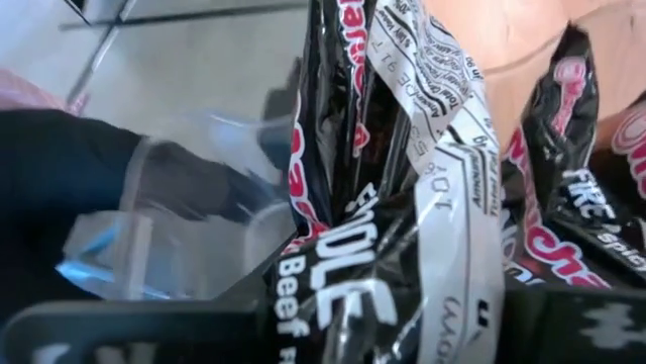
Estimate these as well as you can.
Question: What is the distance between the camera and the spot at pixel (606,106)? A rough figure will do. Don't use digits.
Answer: Twenty-three centimetres.

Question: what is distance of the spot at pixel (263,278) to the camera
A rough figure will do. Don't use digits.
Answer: Seven centimetres.

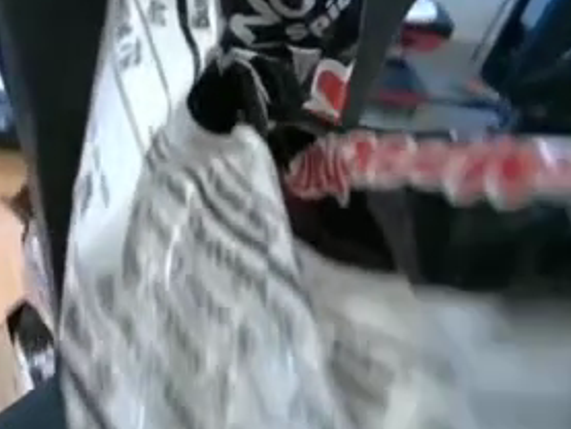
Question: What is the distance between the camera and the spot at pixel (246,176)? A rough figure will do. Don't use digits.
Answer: Seven centimetres.

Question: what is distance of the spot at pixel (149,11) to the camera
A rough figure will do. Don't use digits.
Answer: Eight centimetres.

